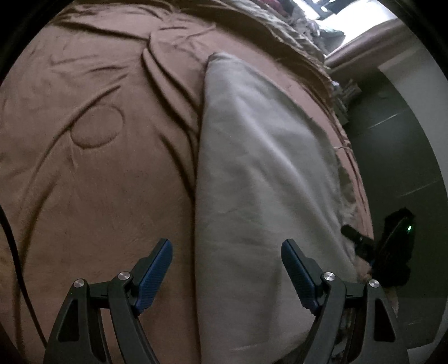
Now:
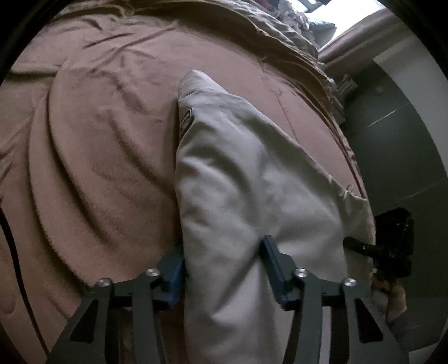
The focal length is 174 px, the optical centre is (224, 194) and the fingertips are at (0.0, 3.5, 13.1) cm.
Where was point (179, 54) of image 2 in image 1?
[223, 49]
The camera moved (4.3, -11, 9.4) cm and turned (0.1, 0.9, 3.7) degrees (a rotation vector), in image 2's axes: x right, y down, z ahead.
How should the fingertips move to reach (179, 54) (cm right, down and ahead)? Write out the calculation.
In image 1: (223, 49)
Lens distortion: too large to triangulate
Depth ≈ 19.5 cm
Right of the camera ≈ -6.9 cm
Down from the camera ≈ -21.5 cm
From the fingertips = (right, down, depth) − fingertips = (-6.9, -21.5, 19.5) − (0.0, 3.5, 13.1) = (-6.9, -25.0, 6.4) cm
Would the fingertips close on that exact spot? no
